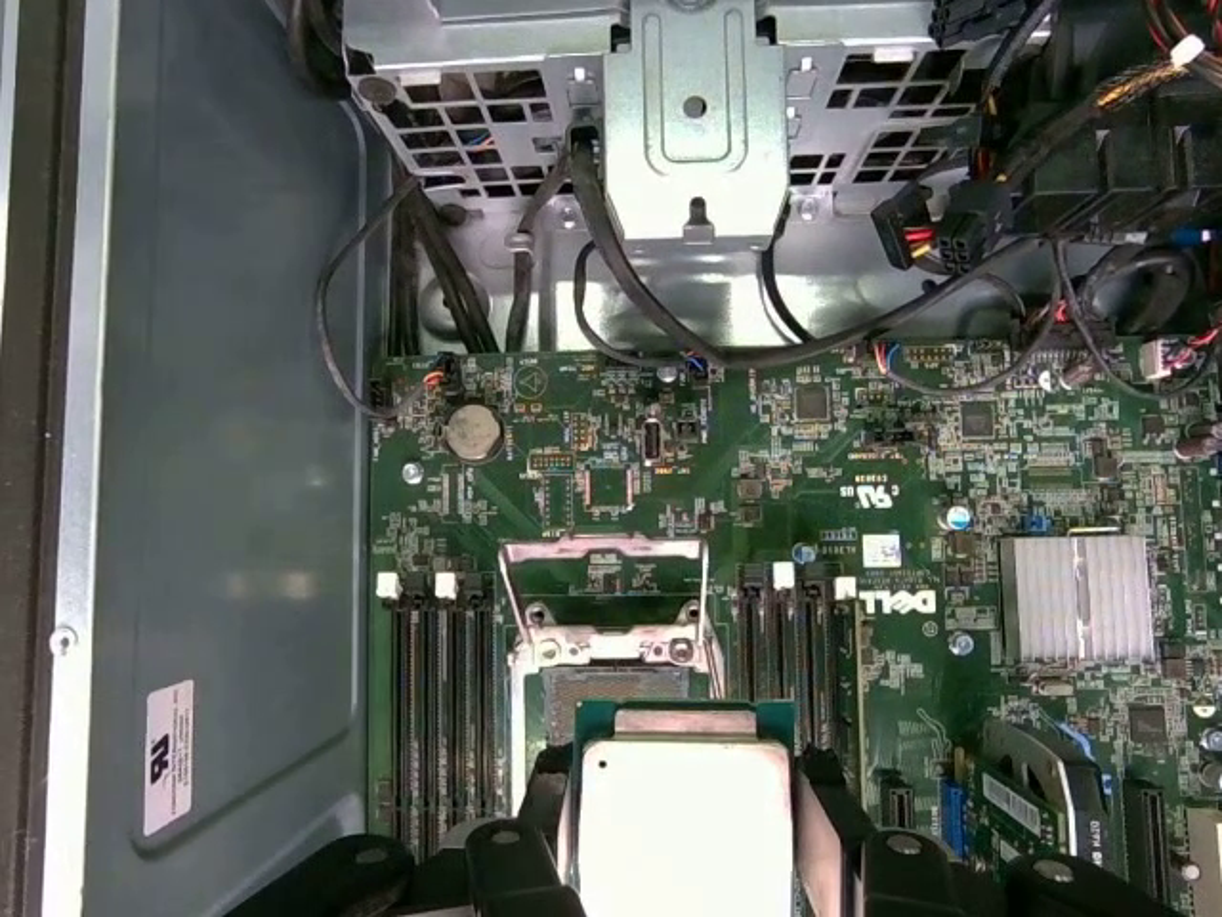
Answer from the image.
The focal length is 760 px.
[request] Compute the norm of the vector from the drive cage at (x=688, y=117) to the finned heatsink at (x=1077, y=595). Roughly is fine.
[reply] About 0.20 m
